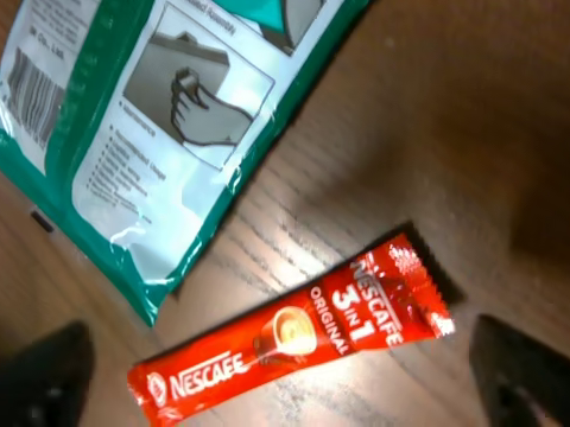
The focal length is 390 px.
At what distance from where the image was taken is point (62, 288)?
0.680 feet

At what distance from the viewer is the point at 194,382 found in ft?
0.542

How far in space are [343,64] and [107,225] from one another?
0.390ft

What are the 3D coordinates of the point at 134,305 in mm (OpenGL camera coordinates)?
(-67, -41, -170)

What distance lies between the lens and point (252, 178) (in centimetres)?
14.9

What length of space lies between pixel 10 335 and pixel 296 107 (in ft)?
0.765

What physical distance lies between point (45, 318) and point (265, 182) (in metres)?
0.166

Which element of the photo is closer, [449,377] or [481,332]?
[481,332]

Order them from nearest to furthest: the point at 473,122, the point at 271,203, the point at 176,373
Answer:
the point at 473,122, the point at 271,203, the point at 176,373

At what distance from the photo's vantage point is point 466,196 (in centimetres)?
12.1

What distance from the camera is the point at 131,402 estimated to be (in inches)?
7.94

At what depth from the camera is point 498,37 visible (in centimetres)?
11.0

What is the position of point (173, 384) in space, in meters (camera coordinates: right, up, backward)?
(-0.050, -0.077, -0.171)

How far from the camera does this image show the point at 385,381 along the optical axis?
14.3 centimetres

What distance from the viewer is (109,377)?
0.205 meters

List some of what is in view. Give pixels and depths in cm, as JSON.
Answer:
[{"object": "barcode", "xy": [30, 77], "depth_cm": 16.3}, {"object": "red coffee stick", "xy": [291, 338], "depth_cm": 13.9}]

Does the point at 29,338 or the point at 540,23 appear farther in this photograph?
the point at 29,338

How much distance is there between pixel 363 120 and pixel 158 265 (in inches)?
3.98
